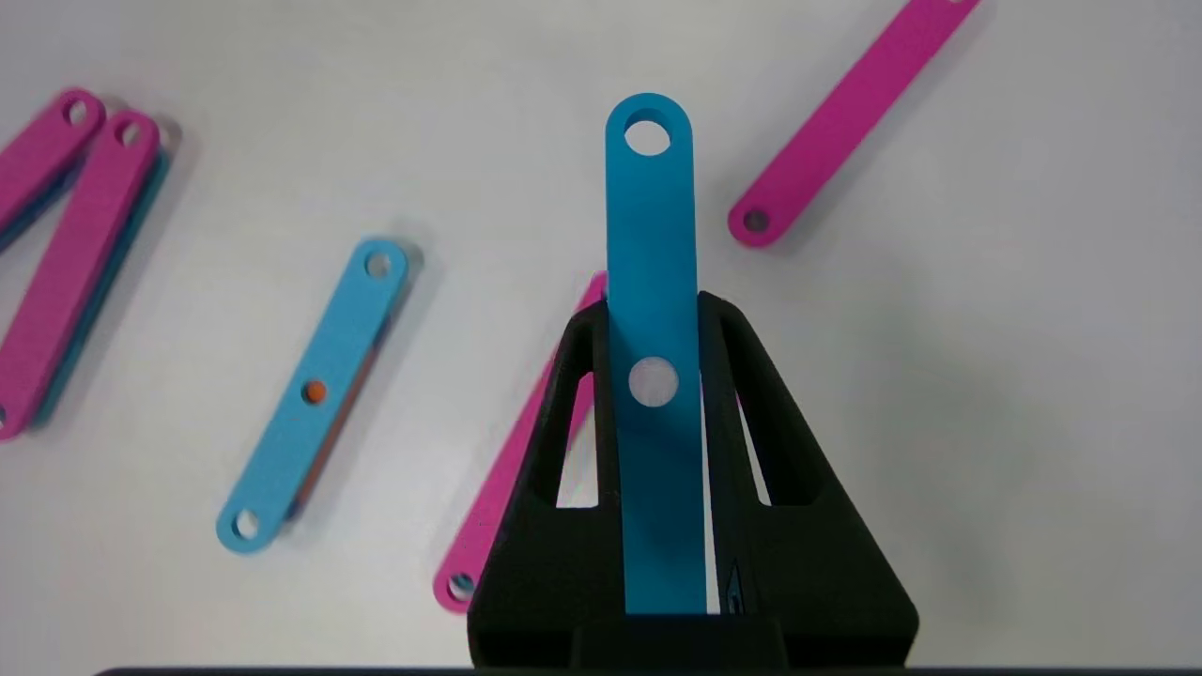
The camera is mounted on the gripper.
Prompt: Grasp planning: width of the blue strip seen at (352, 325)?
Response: Approx. 2.0 centimetres.

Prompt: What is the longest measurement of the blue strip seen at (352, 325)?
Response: Approx. 11.7 centimetres.

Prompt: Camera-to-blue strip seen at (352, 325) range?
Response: Approx. 21.3 centimetres.

